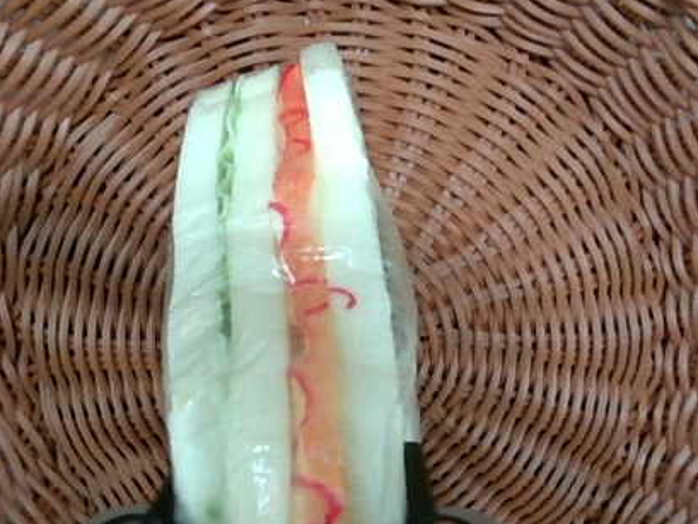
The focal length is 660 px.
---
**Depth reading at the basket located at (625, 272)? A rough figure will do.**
21 cm

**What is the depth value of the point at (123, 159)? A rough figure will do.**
22 cm

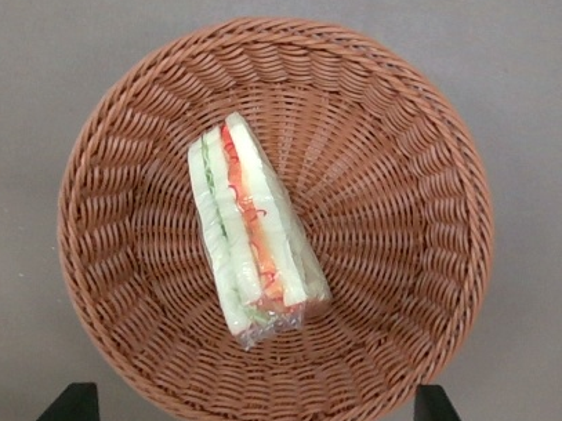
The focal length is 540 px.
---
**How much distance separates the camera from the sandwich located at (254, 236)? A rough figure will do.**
31 cm

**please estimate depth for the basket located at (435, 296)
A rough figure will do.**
38 cm

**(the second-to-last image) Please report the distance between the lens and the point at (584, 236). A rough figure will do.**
21 cm

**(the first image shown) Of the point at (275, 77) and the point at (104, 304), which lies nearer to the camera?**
the point at (275, 77)

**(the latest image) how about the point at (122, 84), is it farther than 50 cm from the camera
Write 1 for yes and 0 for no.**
0

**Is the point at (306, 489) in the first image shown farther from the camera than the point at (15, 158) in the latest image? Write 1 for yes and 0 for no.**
0

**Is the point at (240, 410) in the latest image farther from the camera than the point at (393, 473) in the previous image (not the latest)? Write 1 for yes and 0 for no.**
1

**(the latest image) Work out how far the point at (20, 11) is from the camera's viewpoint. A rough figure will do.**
39 cm

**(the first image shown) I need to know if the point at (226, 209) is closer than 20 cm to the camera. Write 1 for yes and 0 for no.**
1

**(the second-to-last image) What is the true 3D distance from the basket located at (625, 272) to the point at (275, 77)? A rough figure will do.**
13 cm

